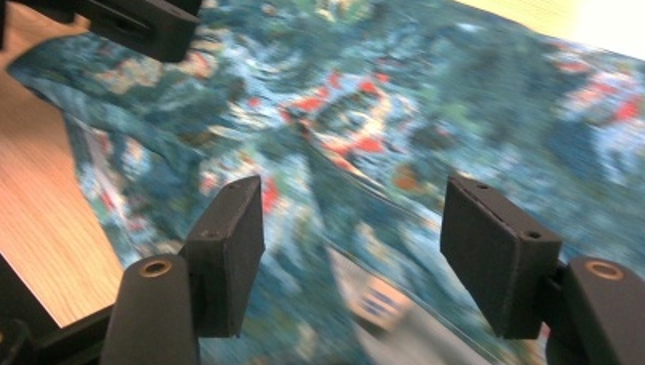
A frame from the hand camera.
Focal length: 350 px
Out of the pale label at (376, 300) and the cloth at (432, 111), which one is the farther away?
The cloth lies farther out.

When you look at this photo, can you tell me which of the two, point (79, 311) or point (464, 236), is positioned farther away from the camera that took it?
Point (79, 311) is farther.

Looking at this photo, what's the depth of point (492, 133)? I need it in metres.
Roughly 0.162 m.

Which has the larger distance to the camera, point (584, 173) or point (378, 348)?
Point (584, 173), by depth.

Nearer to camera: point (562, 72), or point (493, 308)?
Point (493, 308) is in front.

